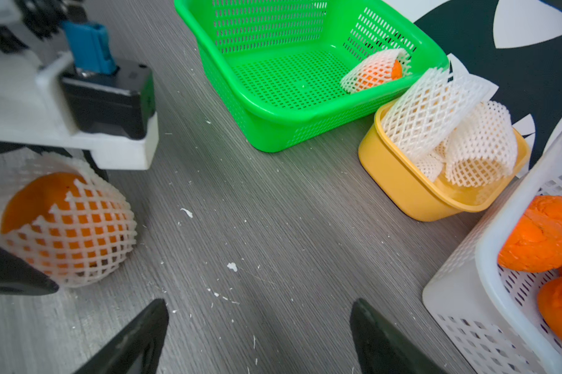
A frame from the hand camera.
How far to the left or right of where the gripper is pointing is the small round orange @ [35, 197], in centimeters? left: 15.7 cm
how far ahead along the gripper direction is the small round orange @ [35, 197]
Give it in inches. 2.5 in
